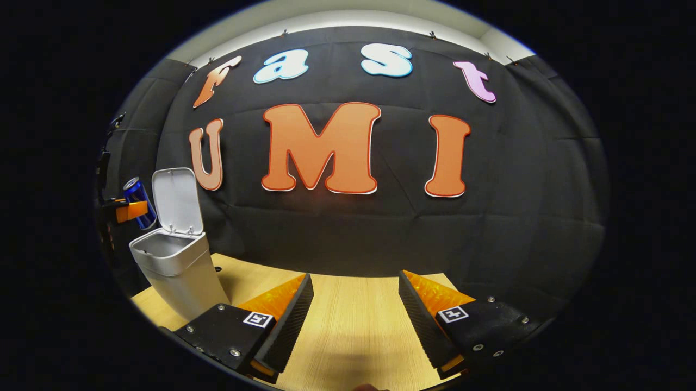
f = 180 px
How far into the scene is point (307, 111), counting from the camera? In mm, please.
446 millimeters, roughly.

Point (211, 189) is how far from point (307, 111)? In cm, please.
Close to 48.5 centimeters.

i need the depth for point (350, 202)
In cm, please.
50.5 centimeters, roughly.

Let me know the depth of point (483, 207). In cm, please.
Looks like 48.4 centimeters.

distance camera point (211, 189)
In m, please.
Approximately 0.515 meters.

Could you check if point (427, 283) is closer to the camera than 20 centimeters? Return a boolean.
True

